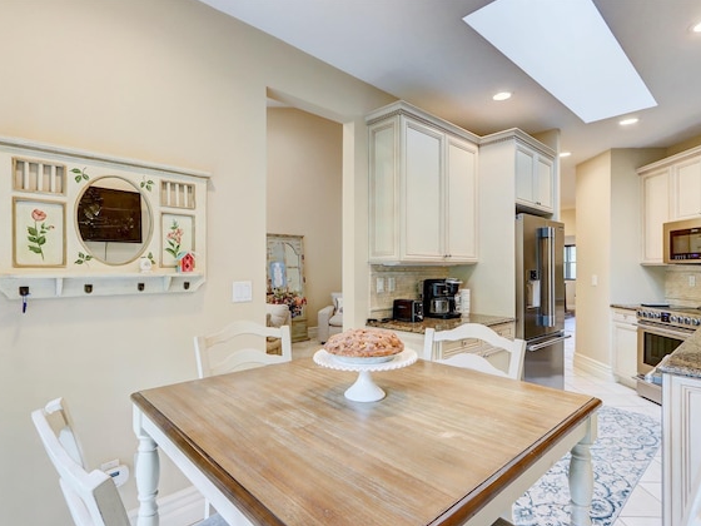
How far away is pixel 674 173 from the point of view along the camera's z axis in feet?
12.5

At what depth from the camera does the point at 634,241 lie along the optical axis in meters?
4.26

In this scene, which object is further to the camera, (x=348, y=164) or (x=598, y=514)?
(x=348, y=164)

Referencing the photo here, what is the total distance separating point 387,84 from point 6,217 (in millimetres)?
2499

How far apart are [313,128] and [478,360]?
638 centimetres

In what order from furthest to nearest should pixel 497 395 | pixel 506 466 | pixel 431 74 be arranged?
pixel 431 74, pixel 497 395, pixel 506 466

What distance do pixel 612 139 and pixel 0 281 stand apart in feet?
16.7

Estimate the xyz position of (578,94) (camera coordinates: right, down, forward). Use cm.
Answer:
(191, -140, 307)

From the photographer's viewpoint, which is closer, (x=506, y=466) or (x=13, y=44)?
(x=506, y=466)

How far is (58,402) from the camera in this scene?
966 millimetres

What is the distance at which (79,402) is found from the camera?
1707 millimetres

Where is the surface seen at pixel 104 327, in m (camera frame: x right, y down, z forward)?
(-1.12, 0.30, 1.77)

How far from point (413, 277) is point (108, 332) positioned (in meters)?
2.34

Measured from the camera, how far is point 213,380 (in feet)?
4.97

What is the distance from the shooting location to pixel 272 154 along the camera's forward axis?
6783 millimetres

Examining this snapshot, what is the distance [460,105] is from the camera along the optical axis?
330 cm

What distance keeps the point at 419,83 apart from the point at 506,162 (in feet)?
3.45

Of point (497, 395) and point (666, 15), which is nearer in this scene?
point (497, 395)

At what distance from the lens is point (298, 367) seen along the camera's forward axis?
1.70 m

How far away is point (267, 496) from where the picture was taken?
74 centimetres

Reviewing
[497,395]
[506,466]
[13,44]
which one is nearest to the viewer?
[506,466]

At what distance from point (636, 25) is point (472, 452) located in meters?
2.62

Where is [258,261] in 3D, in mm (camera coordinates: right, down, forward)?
(-554, -12, 2308)
